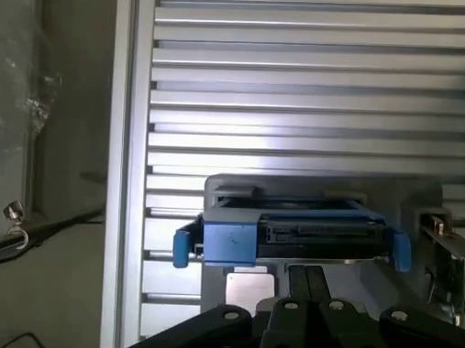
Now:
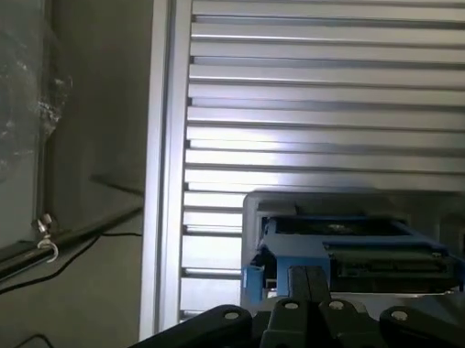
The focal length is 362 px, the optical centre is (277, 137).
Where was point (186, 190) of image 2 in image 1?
[149, 172]
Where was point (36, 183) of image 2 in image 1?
[24, 180]
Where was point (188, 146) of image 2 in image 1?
[152, 130]
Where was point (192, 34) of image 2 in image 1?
[155, 18]
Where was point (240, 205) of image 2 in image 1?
[202, 188]
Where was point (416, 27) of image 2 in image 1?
[379, 11]
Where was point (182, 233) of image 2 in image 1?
[145, 216]
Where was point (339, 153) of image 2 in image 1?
[302, 136]
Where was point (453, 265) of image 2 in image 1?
[382, 230]
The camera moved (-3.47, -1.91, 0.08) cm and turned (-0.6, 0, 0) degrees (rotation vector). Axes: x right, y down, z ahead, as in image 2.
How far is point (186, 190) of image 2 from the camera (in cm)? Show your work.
Match in image 1: (149, 172)
Lens distortion: small
Without the rotation = (149, 172) rotated by (0.6, 0, 0) degrees = (149, 168)
Shift in x = 149 - 186 = -37 px
Pixels from centre = 149 - 277 = -128 px
Depth = (focal length × move right - pixels from centre × move ahead) / shift = (362 × (-3.47) - (-128) × 0.08) / (-37) = (-1256.14 - (-10.24)) / (-37) = -1245.9 / (-37) = 33.7 cm
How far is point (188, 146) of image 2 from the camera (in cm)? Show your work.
Match in image 1: (152, 130)
Lens distortion: small
Without the rotation = (152, 130) rotated by (0.6, 0, 0) degrees = (152, 126)
Shift in x = 152 - 188 = -36 px
Pixels from centre = 152 - 277 = -125 px
Depth = (focal length × move right - pixels from centre × move ahead) / shift = (362 × (-3.47) - (-125) × 0.08) / (-36) = (-1256.14 - (-10)) / (-36) = -1246.14 / (-36) = 34.6 cm
